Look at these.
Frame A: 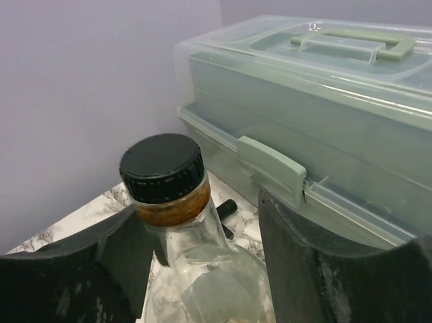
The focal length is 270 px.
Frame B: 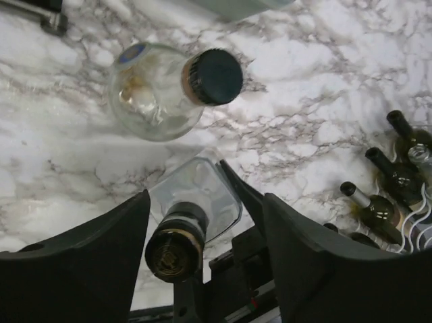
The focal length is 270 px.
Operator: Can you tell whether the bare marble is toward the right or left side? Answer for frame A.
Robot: left
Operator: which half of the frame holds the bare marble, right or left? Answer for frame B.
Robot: right
